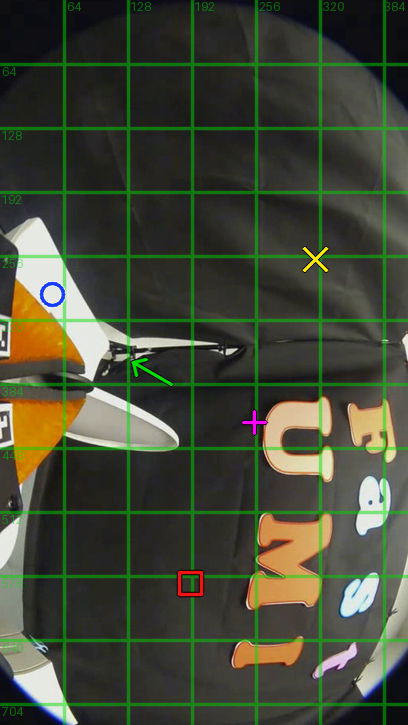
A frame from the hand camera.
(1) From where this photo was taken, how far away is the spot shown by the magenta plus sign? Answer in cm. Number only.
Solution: 113.0
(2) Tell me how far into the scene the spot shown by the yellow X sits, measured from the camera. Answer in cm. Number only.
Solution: 74.3
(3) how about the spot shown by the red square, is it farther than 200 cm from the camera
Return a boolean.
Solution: false
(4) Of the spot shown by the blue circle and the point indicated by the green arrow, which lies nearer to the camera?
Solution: spot shown by the blue circle
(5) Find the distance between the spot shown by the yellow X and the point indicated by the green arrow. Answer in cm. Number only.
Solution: 127.3
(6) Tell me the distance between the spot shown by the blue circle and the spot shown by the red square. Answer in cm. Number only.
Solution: 113.6
